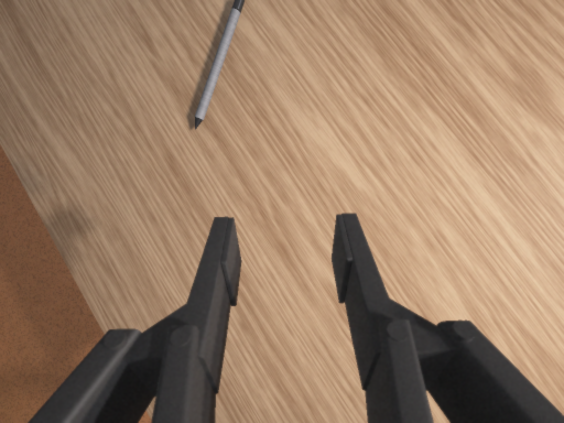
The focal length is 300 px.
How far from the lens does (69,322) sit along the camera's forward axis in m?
1.125

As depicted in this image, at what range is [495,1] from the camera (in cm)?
23.5

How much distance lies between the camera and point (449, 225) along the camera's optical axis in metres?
0.245

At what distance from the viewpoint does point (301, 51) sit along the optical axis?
0.896 ft

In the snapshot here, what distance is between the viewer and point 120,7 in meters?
0.321

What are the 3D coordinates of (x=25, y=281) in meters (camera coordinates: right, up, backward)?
(-0.992, -0.271, -1.176)

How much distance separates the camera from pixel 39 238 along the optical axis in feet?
3.797

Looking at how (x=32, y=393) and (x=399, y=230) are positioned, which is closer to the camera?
(x=399, y=230)

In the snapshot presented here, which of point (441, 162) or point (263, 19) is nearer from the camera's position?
point (441, 162)

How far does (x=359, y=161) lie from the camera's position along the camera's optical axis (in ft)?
0.858

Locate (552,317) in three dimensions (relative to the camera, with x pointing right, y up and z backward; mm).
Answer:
(203, -80, -228)

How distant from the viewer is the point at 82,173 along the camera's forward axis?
33.5 cm

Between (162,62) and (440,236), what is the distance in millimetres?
310

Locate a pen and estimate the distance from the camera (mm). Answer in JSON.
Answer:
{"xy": [218, 61], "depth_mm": 284}

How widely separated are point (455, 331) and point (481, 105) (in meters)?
0.234

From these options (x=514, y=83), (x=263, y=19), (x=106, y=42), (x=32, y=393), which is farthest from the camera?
(x=32, y=393)

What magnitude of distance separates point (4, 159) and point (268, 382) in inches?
57.47

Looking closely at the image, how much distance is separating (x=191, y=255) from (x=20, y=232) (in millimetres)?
1277
